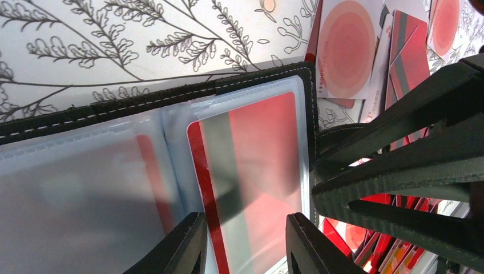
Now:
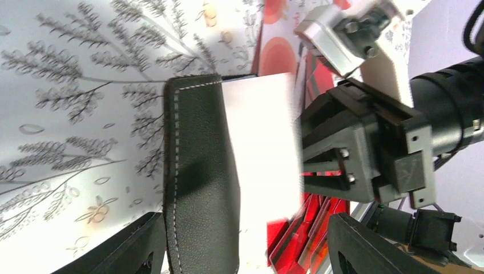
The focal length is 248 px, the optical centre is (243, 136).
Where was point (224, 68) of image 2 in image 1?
[263, 52]
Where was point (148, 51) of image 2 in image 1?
[134, 31]
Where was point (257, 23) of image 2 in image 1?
out of view
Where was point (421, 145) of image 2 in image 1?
out of view
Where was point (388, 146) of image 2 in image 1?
out of view
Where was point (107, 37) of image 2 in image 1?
[56, 11]
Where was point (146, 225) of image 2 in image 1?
on the gripper
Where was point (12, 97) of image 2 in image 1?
out of view
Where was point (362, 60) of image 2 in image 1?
out of view
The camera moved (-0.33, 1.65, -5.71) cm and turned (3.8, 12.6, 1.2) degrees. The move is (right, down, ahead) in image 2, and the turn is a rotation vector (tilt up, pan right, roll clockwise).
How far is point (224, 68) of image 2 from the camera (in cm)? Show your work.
In image 1: (263, 52)
Lens distortion: small
Corrected for the turn = (263, 52) rotated by (-3.8, -12.6, -1.2) degrees = (207, 70)
Disparity in x = 207 - 224 = -17 px
Pixels from centre = 207 - 243 = -36 px
Depth = (focal length * move right - pixels from centre * move ahead) / disparity = (248 * (-0.33) - (-36) * (-5.71)) / (-17) = (-81.84 - 205.56) / (-17) = -287.4 / (-17) = 16.9 cm
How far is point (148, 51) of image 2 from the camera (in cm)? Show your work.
In image 1: (134, 31)
Lens distortion: small
Corrected for the turn = (134, 31) rotated by (-3.8, -12.6, -1.2) degrees = (63, 40)
Disparity in x = 63 - 148 = -85 px
Pixels from centre = 63 - 243 = -180 px
Depth = (focal length * move right - pixels from centre * move ahead) / disparity = (248 * (-0.33) - (-180) * (-5.71)) / (-85) = (-81.84 - 1027.8) / (-85) = -1109.64 / (-85) = 13.1 cm
